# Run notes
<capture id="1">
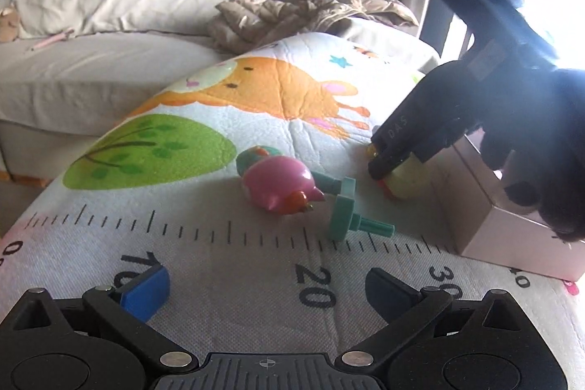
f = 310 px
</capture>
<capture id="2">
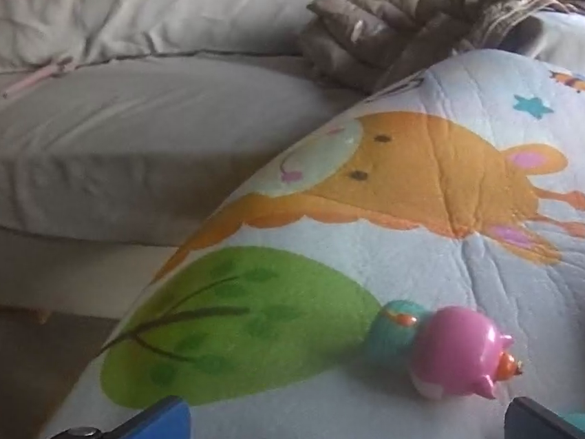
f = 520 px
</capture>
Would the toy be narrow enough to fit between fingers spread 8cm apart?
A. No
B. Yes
B. Yes
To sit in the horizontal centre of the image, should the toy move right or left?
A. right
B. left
B. left
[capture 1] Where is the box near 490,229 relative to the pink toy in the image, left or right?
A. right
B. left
A. right
